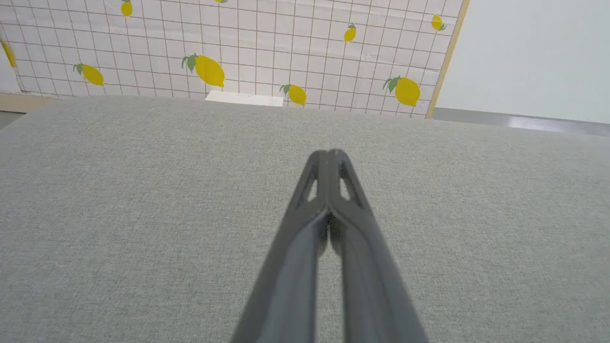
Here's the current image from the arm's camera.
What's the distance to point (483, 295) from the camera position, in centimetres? Approx. 22.9 centimetres
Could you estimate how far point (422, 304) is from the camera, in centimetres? Approx. 22.1 centimetres
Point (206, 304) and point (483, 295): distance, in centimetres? Approx. 18.9 centimetres
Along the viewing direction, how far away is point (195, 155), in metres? Approx. 0.329 metres
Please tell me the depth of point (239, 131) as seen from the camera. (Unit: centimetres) Approx. 37.6 centimetres
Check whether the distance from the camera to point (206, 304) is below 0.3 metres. Yep
